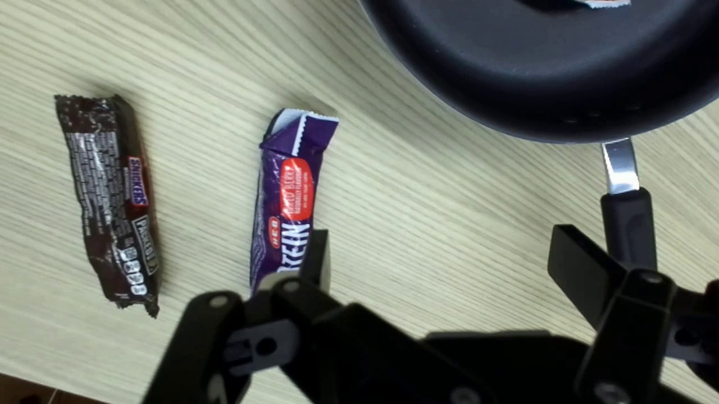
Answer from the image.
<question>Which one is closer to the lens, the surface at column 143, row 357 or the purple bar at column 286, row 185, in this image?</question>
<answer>Closer: the purple bar at column 286, row 185</answer>
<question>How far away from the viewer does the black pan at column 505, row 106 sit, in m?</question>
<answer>Depth: 0.236 m.</answer>
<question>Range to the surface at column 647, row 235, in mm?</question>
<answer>Depth: 227 mm.</answer>
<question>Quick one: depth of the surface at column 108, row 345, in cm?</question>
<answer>29.0 cm, roughly.</answer>
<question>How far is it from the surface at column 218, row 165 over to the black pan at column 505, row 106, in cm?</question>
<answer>They're about 17.7 cm apart.</answer>
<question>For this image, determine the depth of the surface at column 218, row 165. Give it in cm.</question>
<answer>That's 25.7 cm.</answer>
